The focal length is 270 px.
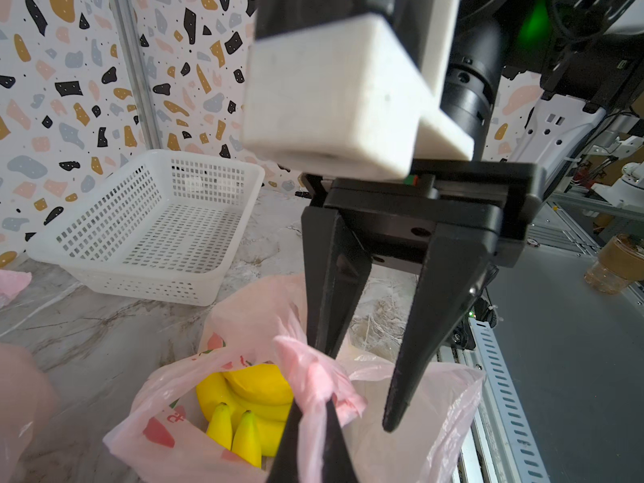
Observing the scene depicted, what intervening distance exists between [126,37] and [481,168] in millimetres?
818

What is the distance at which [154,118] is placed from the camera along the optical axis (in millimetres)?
726

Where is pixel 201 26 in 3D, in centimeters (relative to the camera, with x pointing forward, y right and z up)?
(61.4, -27.2, 44.9)

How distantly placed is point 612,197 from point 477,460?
126.1cm

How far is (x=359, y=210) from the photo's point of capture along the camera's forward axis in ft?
0.411

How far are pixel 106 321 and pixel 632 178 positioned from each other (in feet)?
5.416

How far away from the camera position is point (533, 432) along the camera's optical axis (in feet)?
1.243

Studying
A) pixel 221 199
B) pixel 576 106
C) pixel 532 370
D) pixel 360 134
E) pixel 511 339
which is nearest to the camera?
pixel 360 134

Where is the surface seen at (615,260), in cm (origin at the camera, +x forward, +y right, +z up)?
(61.9, 65.2, -3.9)

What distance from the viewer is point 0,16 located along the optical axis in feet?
1.341

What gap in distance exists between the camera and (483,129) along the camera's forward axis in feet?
0.469

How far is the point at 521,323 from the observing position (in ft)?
1.750

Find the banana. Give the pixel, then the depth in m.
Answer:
(251,397), 0.289 m

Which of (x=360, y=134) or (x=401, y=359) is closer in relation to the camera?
(x=360, y=134)

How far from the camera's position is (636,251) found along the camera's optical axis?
23.59 inches

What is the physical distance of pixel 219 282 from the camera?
0.405 metres

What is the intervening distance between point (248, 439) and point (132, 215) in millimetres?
458

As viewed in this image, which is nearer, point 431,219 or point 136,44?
point 431,219
